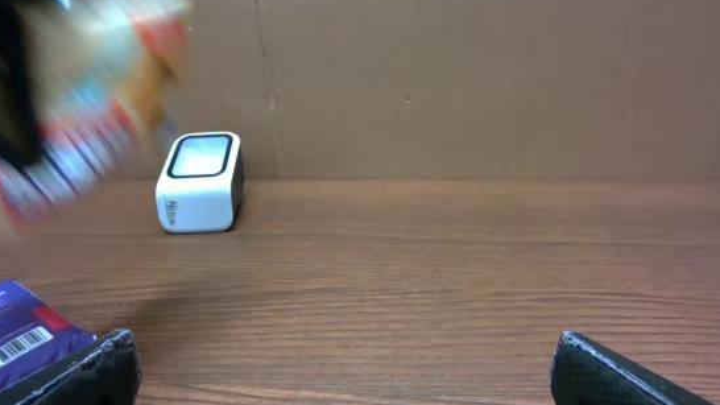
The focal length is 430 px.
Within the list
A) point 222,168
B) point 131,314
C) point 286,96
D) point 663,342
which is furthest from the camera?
point 286,96

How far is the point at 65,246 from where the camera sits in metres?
0.488

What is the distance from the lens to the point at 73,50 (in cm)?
22.2

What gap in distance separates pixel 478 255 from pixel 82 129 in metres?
0.366

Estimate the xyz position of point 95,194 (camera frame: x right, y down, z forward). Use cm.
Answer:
(-39.1, -1.2, 61.3)

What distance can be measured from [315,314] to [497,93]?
1.247ft

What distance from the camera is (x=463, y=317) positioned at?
0.367 meters

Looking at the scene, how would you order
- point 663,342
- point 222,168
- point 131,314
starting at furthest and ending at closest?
point 222,168 > point 131,314 > point 663,342

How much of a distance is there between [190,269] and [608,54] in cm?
55.5

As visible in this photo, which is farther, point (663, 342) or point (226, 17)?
point (226, 17)

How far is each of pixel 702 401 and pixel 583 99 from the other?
0.576 m

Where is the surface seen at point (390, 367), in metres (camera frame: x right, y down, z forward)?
(0.023, 0.123, 0.320)

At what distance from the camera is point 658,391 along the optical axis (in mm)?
68

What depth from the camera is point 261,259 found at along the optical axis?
453mm

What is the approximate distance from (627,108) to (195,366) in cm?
58.6

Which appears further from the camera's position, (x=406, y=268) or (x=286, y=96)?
(x=286, y=96)

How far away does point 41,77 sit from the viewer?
0.694 ft

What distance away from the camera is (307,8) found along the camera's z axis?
1.769ft

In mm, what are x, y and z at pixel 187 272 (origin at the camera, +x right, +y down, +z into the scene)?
(-177, 72, 433)

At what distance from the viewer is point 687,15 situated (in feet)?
1.680

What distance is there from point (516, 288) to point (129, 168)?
58.5cm

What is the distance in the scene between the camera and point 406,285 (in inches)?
16.05
